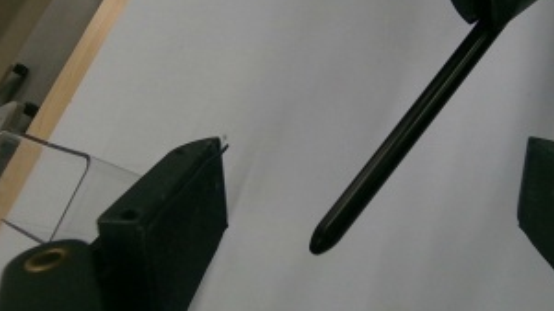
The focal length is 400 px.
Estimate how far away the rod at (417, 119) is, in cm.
11.6
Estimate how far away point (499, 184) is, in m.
0.184
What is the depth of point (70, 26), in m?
1.789
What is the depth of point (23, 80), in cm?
177.3
